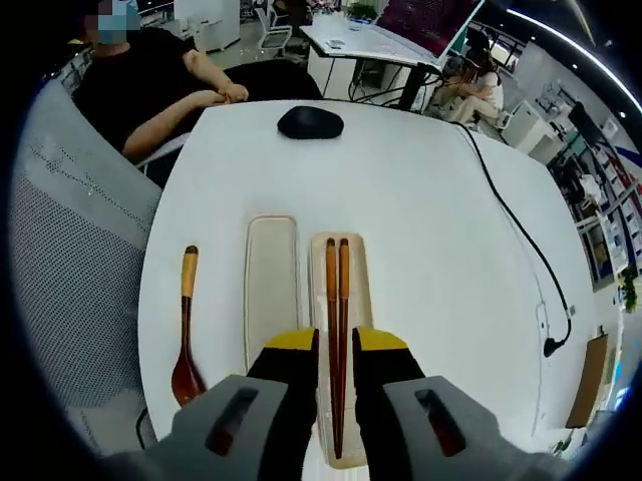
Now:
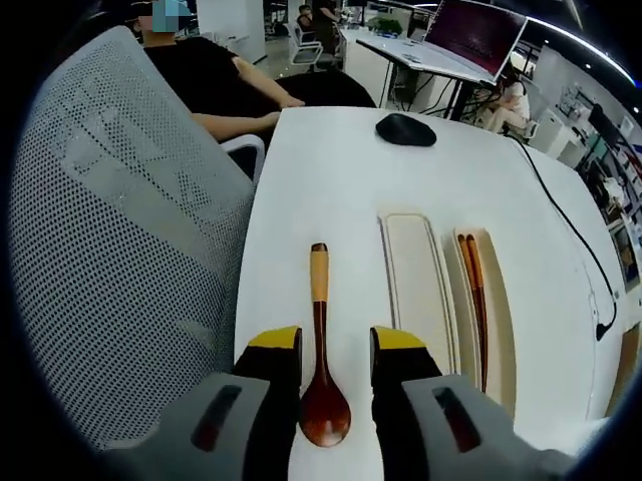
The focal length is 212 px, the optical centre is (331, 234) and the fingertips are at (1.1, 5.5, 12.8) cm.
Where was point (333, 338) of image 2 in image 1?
[195, 328]
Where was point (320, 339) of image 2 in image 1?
[184, 329]
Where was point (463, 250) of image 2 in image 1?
[330, 256]
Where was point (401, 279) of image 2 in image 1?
[254, 282]
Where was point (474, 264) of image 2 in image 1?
[342, 272]
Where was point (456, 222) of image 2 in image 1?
[336, 226]
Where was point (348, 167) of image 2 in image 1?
[236, 169]
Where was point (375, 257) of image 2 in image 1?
[236, 259]
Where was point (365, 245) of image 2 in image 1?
[228, 247]
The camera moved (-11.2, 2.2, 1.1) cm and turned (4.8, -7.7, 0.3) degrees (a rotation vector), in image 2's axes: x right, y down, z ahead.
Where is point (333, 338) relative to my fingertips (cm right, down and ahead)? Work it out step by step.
Match in image 1: (195, 328)
Lens distortion: too large to triangulate
Depth by eye: about 15.6 cm
Right of the camera: about 0.1 cm
Down from the camera: about 8.4 cm
Offset = (right, down, depth) - fingertips = (0.1, 8.4, 15.6) - (1.1, 5.5, 12.8) = (-1.0, 2.9, 2.8) cm
Between the fingers? no
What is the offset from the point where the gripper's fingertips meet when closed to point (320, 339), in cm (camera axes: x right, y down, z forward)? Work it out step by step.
Match in image 1: (184, 329)
Lens distortion: too large to triangulate
Depth by eye: about 15.3 cm
Right of the camera: about -0.9 cm
Down from the camera: about 8.4 cm
Offset = (right, down, depth) - fingertips = (-0.9, 8.4, 15.3) - (1.1, 5.5, 12.8) = (-2.0, 2.9, 2.5) cm
Between the fingers? no
